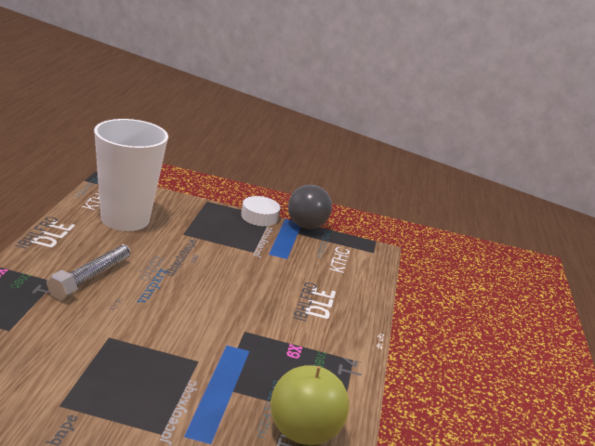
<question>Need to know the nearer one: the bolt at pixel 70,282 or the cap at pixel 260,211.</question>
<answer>Measured from the camera, the closer of the bolt at pixel 70,282 and the cap at pixel 260,211 is the bolt.</answer>
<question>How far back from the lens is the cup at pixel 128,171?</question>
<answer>The cup at pixel 128,171 sits 79.2 centimeters from the camera.</answer>
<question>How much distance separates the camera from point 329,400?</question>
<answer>Point 329,400 sits 56.6 centimeters from the camera.</answer>
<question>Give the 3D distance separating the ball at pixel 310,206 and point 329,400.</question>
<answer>The distance of the ball at pixel 310,206 from point 329,400 is about 35.7 centimeters.</answer>
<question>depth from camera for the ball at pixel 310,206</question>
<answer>Relative to the camera, the ball at pixel 310,206 sits at a depth of 88.6 centimeters.</answer>
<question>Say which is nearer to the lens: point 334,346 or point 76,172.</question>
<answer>Measured from the camera, the closer of point 334,346 and point 76,172 is point 334,346.</answer>
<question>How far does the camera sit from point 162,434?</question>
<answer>Point 162,434 is at a depth of 57.5 centimeters.</answer>
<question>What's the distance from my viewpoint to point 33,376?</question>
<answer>Point 33,376 appears at a camera distance of 60.5 centimeters.</answer>
